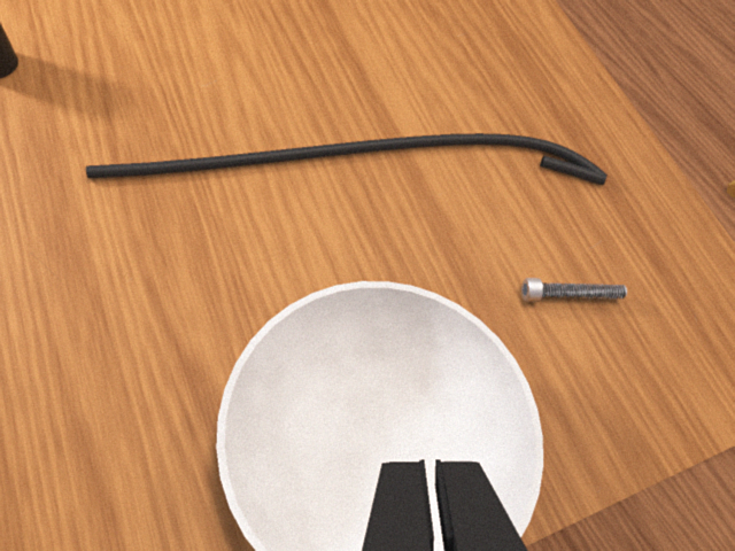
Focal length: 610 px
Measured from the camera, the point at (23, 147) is 33 cm away.
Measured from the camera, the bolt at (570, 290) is 32 cm away.
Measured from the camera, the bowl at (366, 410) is 28 cm away.
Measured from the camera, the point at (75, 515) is 25 cm away.
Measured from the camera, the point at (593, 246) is 35 cm away.
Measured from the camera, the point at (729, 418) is 31 cm away.
